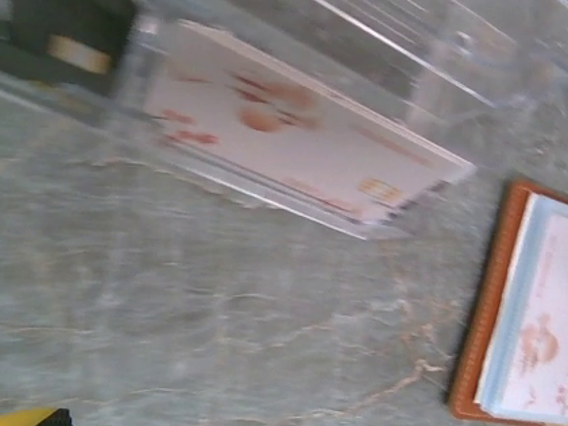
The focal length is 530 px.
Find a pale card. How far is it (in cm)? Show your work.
Pixel: (296, 131)
Edges: (153, 72), (405, 206)
Span in pixels = √((405 - 153)² + (206 - 72)²) = 285 px
Real span ≈ 8.8 cm
Depth = focal length · real span / span in pixels = 530 · 8.8 / 285 = 16.4 cm
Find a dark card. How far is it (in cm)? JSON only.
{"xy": [11, 2], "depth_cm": 12.0}
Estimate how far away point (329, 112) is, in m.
0.142
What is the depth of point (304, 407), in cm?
19.9
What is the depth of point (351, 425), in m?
0.208
